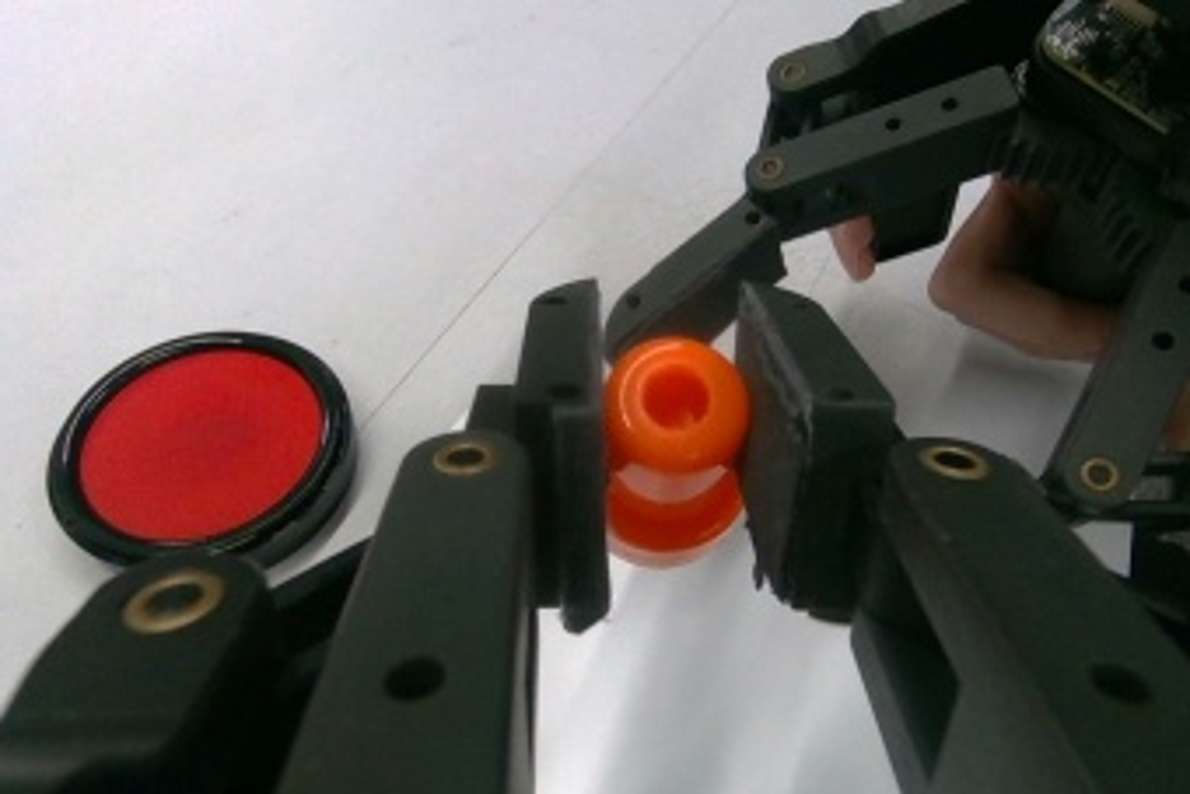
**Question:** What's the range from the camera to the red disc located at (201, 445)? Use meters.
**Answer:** It's 0.184 m away.

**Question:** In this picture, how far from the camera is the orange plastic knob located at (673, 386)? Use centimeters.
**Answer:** That's 10.4 cm.

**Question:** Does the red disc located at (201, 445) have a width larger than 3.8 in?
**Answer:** no

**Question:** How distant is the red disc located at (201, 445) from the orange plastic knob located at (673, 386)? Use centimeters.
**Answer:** That's roughly 13.5 cm.

